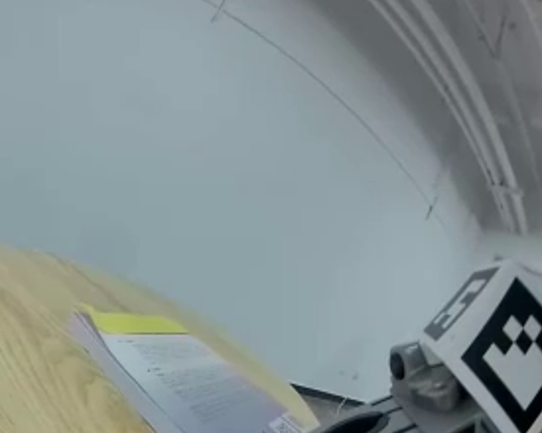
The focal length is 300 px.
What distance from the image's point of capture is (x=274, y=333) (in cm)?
228.1

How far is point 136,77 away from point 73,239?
95.1 centimetres

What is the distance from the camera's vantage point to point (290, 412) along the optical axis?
31.7 centimetres

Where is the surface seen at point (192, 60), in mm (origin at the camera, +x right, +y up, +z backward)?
(-374, 906, -1711)

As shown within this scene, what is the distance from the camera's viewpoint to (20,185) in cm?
122.5

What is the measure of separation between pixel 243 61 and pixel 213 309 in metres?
1.573

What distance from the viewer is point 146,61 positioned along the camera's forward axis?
5.145 ft

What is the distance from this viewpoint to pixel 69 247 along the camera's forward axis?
138.8cm

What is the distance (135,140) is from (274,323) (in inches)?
63.54

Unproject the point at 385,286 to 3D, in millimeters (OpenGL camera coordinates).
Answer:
(1082, -587, -2905)

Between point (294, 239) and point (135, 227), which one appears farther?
point (294, 239)

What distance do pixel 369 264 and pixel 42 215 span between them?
8.240 feet

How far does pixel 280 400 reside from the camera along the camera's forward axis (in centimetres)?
35.6

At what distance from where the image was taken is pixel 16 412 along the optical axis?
0.333 feet

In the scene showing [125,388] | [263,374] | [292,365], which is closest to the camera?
[125,388]

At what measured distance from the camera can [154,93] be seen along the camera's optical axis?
1604 millimetres

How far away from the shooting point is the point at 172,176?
66.78 inches

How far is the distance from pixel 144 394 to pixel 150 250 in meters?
1.587

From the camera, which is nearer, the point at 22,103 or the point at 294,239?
the point at 22,103

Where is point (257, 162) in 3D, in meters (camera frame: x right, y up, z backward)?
(-0.078, 0.335, -1.994)

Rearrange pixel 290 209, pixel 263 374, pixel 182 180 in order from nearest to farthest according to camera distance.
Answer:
1. pixel 263 374
2. pixel 182 180
3. pixel 290 209

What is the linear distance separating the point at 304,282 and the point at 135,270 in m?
1.285

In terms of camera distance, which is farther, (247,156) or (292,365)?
(292,365)
